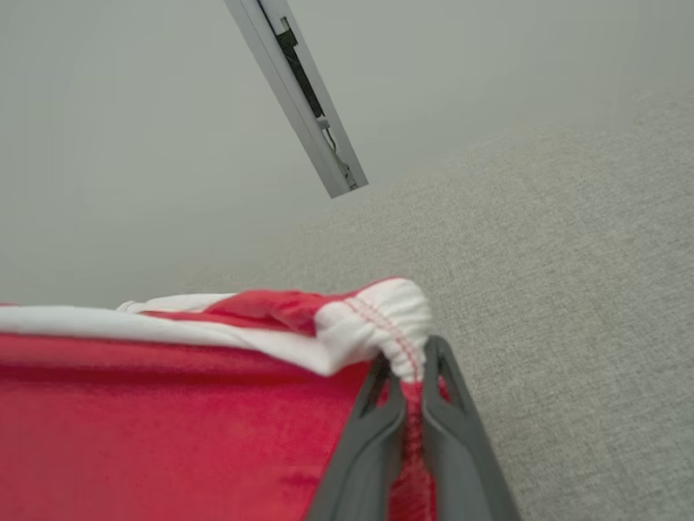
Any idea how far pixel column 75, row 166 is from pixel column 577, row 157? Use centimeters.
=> Approximately 67.2 centimetres
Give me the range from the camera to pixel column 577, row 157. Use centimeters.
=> Approximately 26.1 centimetres
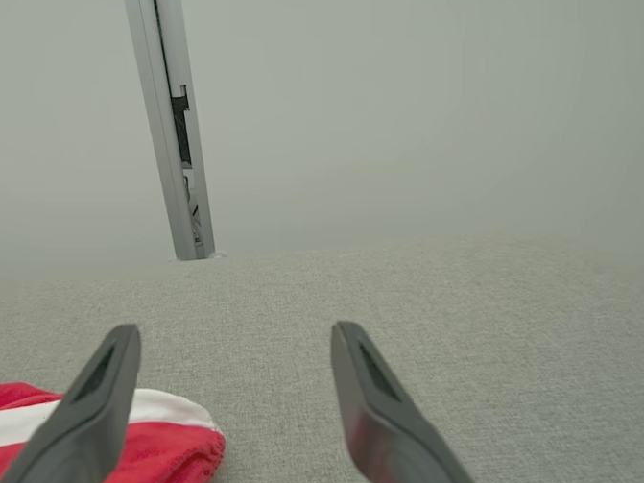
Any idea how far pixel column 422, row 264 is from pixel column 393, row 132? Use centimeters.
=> Approximately 32.6 centimetres
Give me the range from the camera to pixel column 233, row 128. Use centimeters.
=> Approximately 66.3 centimetres
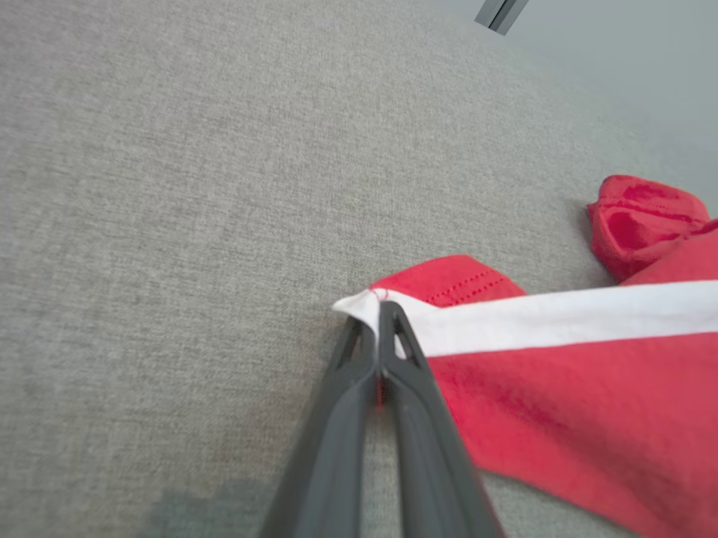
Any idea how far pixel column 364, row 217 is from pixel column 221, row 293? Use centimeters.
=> Approximately 6.1 centimetres
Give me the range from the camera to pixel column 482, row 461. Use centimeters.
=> Approximately 11.4 centimetres
